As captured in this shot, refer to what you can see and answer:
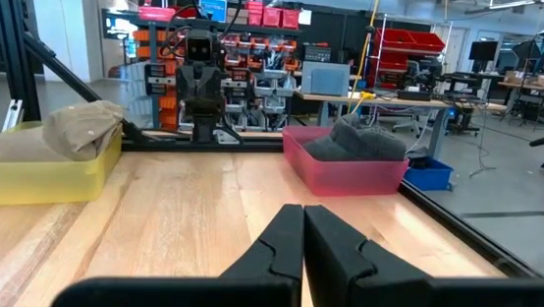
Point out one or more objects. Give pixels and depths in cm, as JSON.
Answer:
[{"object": "tray", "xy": [349, 175], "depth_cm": 55.5}, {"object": "tan hat", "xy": [83, 127], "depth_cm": 50.2}]

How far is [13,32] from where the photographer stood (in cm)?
60.0

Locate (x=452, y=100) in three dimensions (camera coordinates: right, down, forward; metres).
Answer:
(1.510, -0.440, 2.652)

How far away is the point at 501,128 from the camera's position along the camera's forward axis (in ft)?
16.291

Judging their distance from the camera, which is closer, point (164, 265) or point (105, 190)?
point (164, 265)

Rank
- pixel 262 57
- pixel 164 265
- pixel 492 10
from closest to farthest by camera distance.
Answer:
pixel 164 265 < pixel 262 57 < pixel 492 10

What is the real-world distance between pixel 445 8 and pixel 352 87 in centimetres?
314.4

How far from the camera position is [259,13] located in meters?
2.281

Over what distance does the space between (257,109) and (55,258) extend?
2167 millimetres

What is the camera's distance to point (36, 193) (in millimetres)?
447

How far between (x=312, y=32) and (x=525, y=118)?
3522 mm

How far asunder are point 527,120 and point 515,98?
1.252ft

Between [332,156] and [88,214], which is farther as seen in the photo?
[332,156]

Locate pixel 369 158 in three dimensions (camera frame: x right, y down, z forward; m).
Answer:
(0.179, 0.010, 0.581)

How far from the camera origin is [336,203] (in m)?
0.546

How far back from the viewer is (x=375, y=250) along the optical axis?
2.74 inches

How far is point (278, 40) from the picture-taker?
7.528 ft

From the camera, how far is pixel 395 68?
173.33 inches
